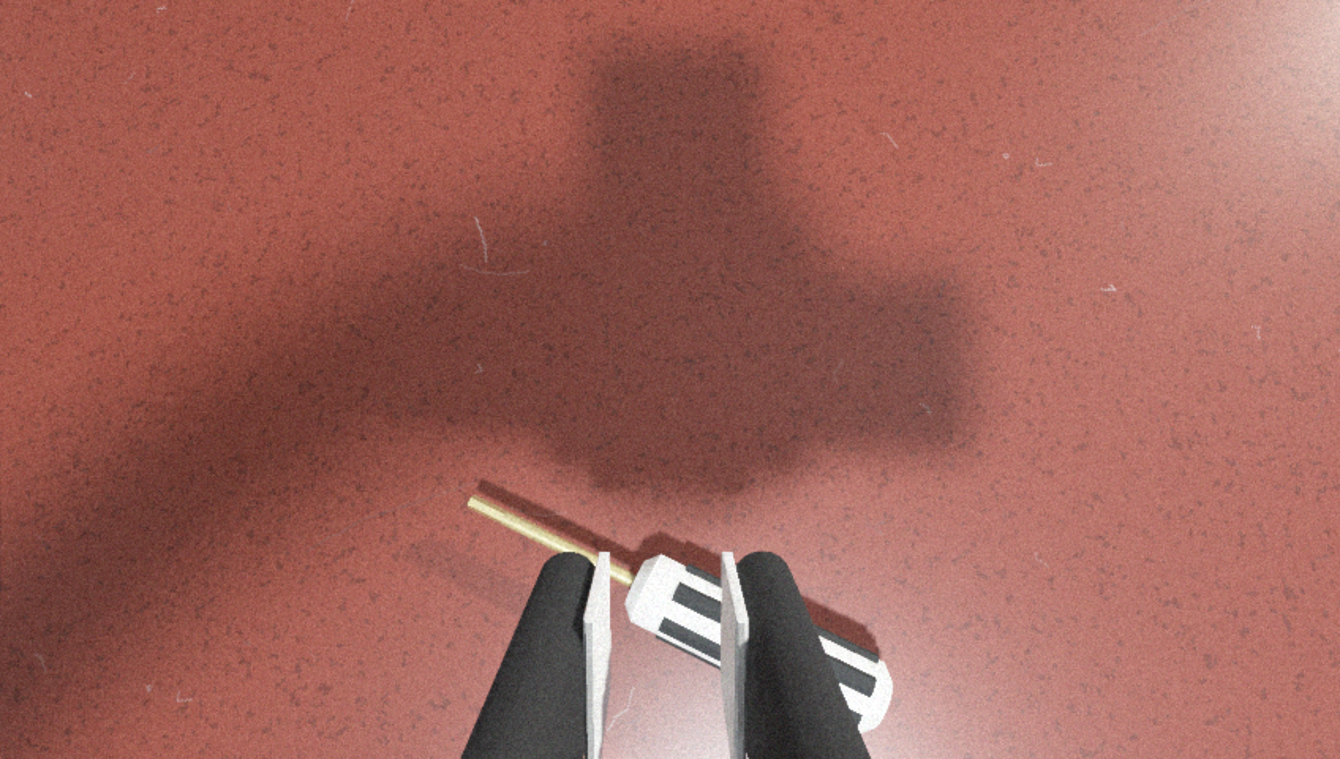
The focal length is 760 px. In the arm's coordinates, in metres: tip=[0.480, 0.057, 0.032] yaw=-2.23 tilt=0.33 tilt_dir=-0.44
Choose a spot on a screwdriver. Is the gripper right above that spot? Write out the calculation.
Screwdriver: pixel (696, 617)
Spot straight below the gripper: (682, 590)
Error right in the picture ≈ 0.003 m
Error up in the picture ≈ -0.005 m
Picture right, in the arm's axes = (cos(yaw), sin(yaw)) = (cos(-2.23), sin(-2.23)) = (-0.612, -0.790)
Picture up, in the arm's axes = (-sin(yaw), cos(yaw)) = (0.790, -0.612)
Move = error right × picture right + error up × picture up = 0.003 × (-0.612, -0.790) + (-0.005) × (0.790, -0.612) = (-0.006, 0.001) m
New position = tip + move = (0.480, 0.057) + (-0.006, 0.001) = (0.474, 0.058) m
Distance to move = √((-0.006)² + 0.001²) = 0.006 m
Lined up (within 0.02 m)? 0.006 < 0.02, so yes
